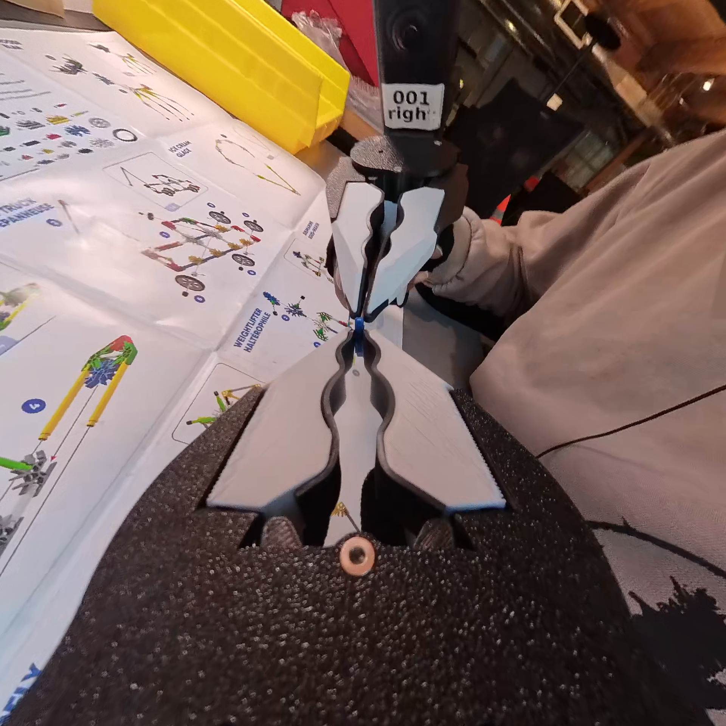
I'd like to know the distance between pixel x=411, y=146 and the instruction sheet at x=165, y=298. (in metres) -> About 0.197 m apart.
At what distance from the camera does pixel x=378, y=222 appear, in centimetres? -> Depth: 19.8 cm.
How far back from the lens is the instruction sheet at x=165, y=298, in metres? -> Approximately 0.197 m.
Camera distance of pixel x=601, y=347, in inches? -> Approximately 8.8 in.
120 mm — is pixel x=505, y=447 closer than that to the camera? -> yes
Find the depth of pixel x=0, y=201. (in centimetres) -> Somewhere near 17.6 cm.
